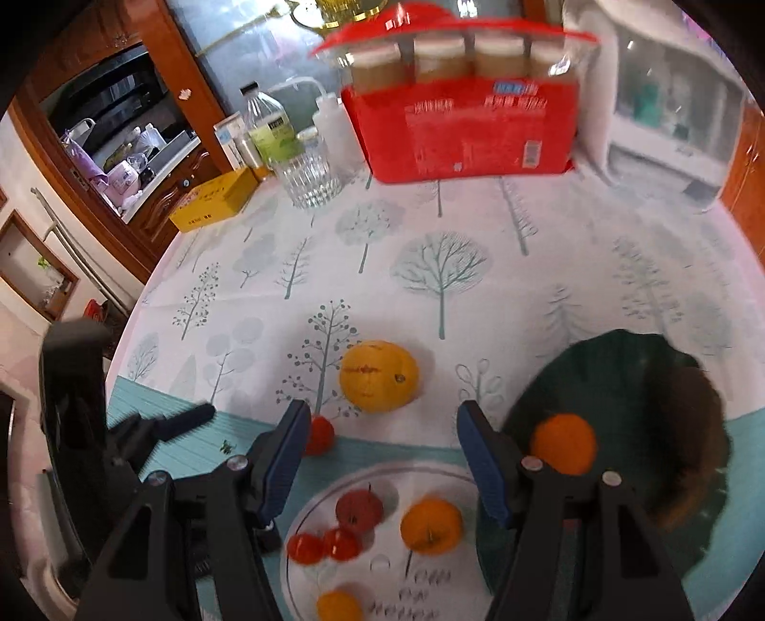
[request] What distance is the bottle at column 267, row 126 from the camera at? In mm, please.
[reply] It's roughly 368 millimeters from the lens.
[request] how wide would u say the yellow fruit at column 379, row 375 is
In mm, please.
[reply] My estimate is 56 millimeters.
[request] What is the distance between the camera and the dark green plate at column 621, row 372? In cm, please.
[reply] I'd estimate 16.8 centimeters.
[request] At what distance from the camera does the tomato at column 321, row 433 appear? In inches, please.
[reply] It's about 7.8 inches away.
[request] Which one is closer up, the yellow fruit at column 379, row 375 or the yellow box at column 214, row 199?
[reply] The closer one is the yellow fruit.
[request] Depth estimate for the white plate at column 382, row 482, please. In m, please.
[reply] Estimated at 0.192 meters.
